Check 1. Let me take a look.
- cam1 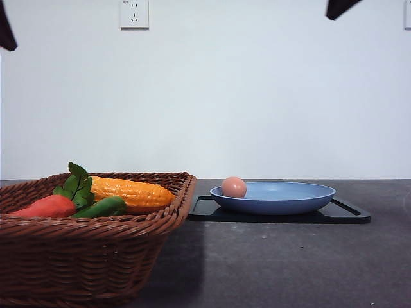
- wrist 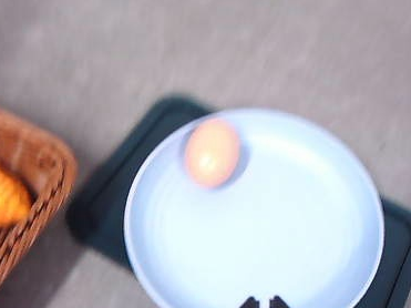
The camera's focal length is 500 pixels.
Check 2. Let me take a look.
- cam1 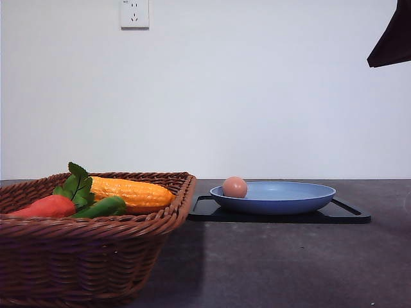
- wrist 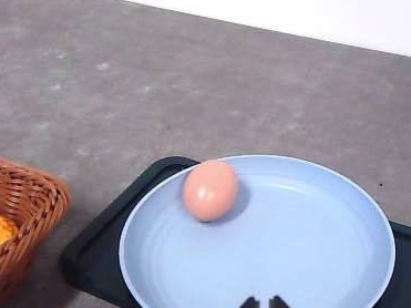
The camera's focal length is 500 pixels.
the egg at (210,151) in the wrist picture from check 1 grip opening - 0.043 m
